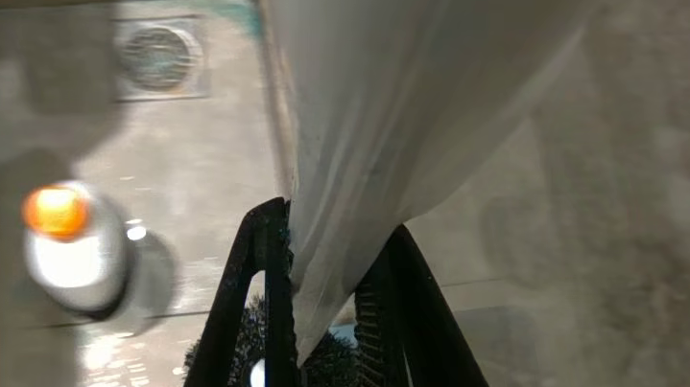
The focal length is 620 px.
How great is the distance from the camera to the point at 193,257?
621 mm

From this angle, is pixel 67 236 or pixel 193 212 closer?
pixel 67 236

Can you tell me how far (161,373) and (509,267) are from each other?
14.63 inches

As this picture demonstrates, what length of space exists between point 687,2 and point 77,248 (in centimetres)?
78.7

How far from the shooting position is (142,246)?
2.015 feet

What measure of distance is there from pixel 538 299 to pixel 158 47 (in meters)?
0.493

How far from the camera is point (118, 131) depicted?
25.67 inches

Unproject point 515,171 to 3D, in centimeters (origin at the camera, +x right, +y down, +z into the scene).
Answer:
(18.1, -2.1, 70.5)

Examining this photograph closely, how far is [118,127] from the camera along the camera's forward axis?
65.3 cm

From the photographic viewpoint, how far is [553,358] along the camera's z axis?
646 millimetres

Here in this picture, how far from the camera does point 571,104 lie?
0.751m

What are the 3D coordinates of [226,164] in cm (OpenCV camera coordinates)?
(-12.8, -3.1, 66.3)

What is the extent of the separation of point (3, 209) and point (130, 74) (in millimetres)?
202

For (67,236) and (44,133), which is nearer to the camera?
(67,236)

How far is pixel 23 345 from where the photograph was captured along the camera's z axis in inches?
22.01

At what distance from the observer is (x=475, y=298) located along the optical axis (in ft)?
2.134

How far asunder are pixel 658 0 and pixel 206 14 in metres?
0.545

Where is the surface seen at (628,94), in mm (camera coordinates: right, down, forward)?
(319, -111, 771)

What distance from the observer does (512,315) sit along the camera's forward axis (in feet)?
2.141

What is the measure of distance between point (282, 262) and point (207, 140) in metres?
0.584

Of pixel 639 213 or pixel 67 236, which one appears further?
pixel 639 213
